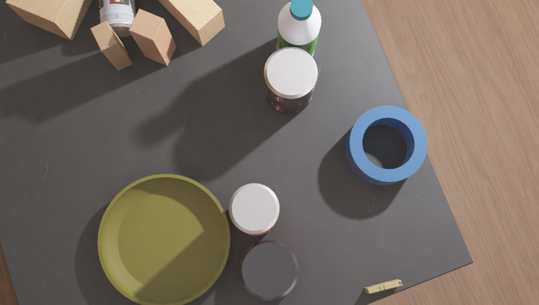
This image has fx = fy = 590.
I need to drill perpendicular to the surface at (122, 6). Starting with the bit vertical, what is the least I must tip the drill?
29°
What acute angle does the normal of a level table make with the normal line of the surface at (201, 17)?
0°
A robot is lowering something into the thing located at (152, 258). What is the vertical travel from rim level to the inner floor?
22mm
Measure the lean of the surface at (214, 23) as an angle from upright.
0°
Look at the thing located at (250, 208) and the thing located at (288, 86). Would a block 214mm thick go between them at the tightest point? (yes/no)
No
